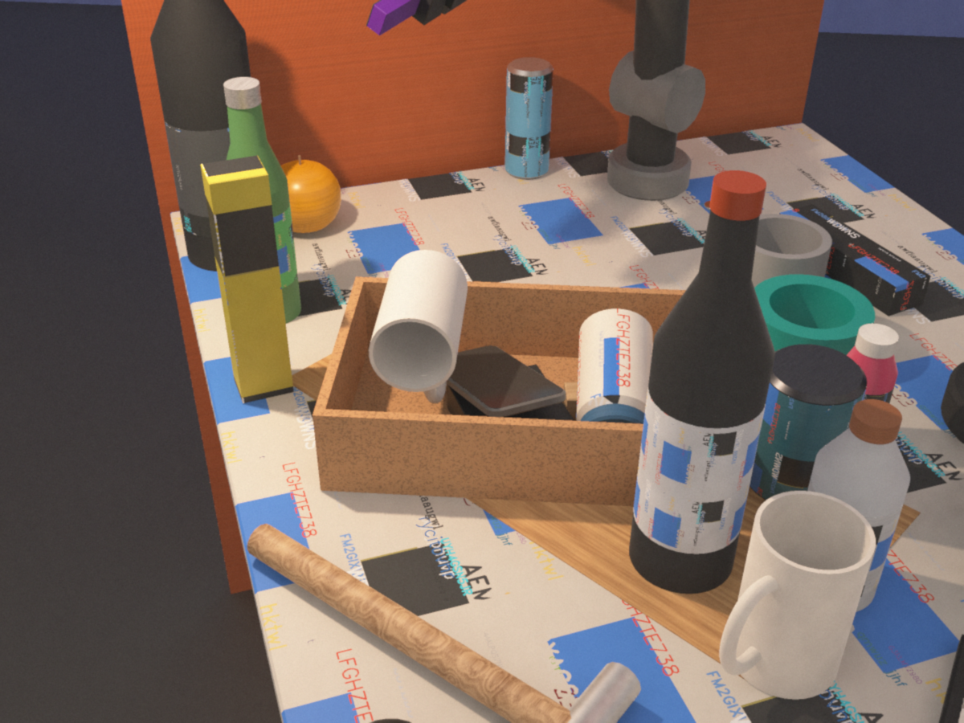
[request] What depth would a depth sensor at the camera report for the mug located at x=796, y=596? Give it in cm. Format: JSON
[reply] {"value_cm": 64.5}
[request] Which of the can located at x=528, y=117 and the point at x=661, y=534 is the camera farther from? Format: JSON
[reply] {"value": "can located at x=528, y=117"}
[request] The bottle located at x=704, y=406 — depth? Give it in cm. Format: JSON
[reply] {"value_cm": 67.2}
[request] the point at x=399, y=631 or the point at x=155, y=95 nearer to camera
Format: JSON
[reply] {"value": "point at x=399, y=631"}
[request] distance from camera to the point at x=901, y=536? Give it in cm. Format: JSON
[reply] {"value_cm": 81.8}
[request] Kindly provide the distance between the mug located at x=796, y=596 and the bottle located at x=704, y=406. Give it in cm. Format: JSON
[reply] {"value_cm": 12.5}
